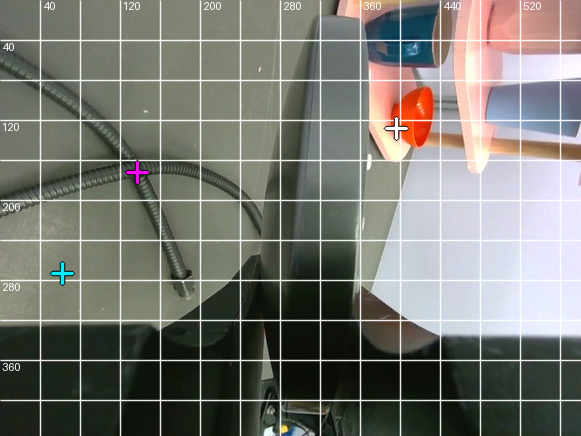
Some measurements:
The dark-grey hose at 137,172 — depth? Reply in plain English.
The dark-grey hose at 137,172 appears at a camera distance of 30.2 centimeters.
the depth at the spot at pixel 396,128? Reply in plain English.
The camera is separated from the spot at pixel 396,128 by 68.3 centimeters.
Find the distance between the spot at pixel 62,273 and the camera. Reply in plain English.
Looking through the camera, the spot at pixel 62,273 is about 28.9 centimeters away.
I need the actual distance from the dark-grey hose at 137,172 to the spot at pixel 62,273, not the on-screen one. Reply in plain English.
As the crow flies, the dark-grey hose at 137,172 to the spot at pixel 62,273 is 10.3 centimeters.
